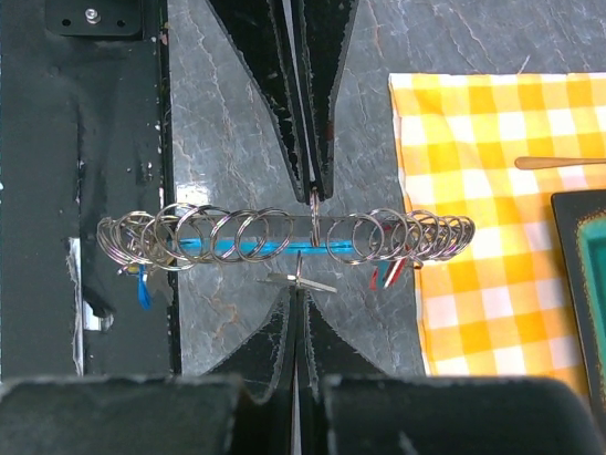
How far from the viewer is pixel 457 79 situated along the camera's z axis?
386 millimetres

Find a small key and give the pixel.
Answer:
[300,285]

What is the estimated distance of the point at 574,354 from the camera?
1.176 feet

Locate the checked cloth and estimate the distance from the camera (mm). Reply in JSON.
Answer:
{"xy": [482, 115], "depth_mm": 385}

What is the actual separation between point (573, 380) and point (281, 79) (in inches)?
14.64

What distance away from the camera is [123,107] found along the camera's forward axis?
339 mm

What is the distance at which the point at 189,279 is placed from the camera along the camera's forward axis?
325 millimetres

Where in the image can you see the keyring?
(282,235)

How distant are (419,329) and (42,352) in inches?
10.97

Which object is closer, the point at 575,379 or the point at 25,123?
the point at 25,123

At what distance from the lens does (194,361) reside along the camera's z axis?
315 millimetres

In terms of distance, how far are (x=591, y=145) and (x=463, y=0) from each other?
0.181 meters

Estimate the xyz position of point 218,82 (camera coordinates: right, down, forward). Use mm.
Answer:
(-69, -119, 357)

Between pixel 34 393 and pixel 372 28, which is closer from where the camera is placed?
pixel 34 393

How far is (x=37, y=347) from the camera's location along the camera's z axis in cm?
29.6

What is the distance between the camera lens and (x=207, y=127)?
1.144 feet

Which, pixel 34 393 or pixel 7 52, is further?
pixel 7 52

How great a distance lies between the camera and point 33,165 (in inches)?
12.53

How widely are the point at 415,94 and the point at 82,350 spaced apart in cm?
33.1

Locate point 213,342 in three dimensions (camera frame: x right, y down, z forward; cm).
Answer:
(-6.6, 8.6, 32.0)
